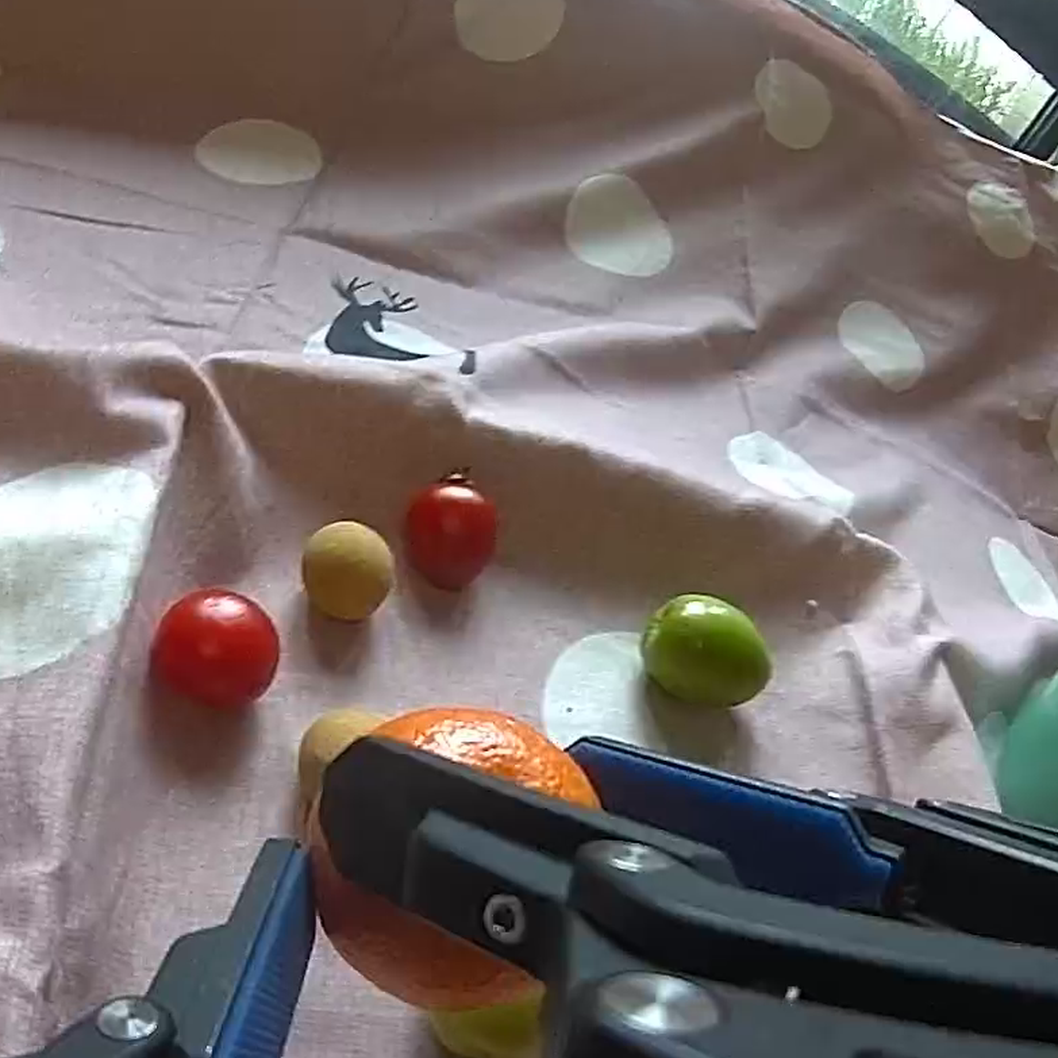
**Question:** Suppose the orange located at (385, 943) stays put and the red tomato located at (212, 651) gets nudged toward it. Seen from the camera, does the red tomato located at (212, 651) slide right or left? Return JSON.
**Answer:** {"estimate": "right"}

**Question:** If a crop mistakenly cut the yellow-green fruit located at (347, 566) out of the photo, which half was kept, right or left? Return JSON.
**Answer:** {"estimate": "right"}

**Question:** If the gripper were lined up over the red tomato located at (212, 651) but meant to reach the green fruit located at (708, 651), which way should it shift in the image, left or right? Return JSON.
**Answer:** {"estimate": "right"}

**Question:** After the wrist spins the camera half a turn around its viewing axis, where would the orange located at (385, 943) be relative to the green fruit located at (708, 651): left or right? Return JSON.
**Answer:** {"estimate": "right"}

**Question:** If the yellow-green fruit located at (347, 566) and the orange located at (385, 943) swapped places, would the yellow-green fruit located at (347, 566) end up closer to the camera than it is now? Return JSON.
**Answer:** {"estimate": "yes"}

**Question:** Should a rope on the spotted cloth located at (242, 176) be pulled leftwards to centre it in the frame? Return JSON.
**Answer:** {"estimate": "no"}

